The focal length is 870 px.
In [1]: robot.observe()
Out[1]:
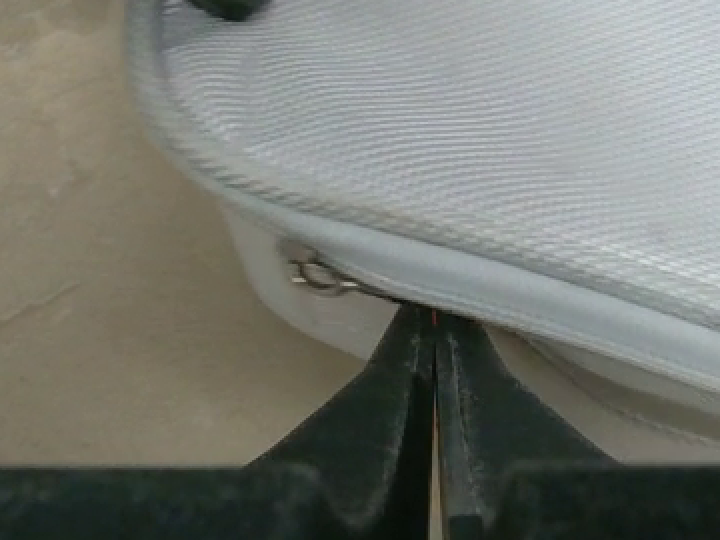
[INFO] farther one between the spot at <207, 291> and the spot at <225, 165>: spot at <207, 291>
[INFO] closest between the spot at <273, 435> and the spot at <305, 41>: spot at <305, 41>
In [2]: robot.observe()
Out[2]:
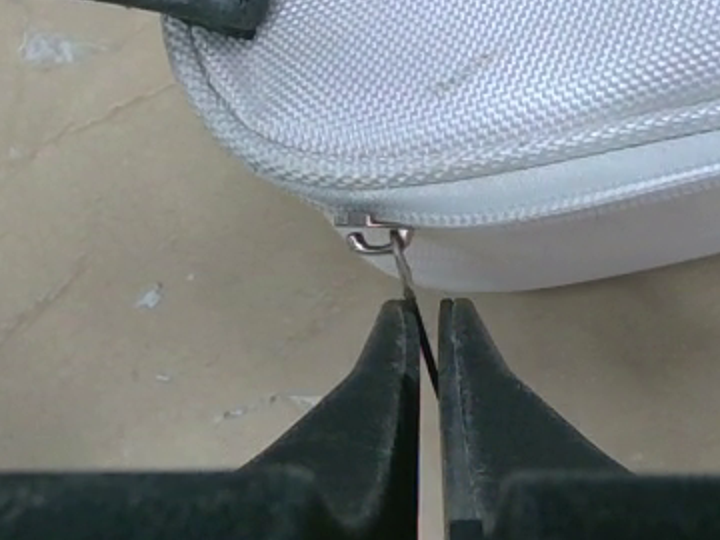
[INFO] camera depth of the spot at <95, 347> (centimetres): 25
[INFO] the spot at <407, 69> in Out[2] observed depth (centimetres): 14
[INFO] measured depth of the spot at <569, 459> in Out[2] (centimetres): 8
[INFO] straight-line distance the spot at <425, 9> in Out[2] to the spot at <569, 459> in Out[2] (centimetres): 9
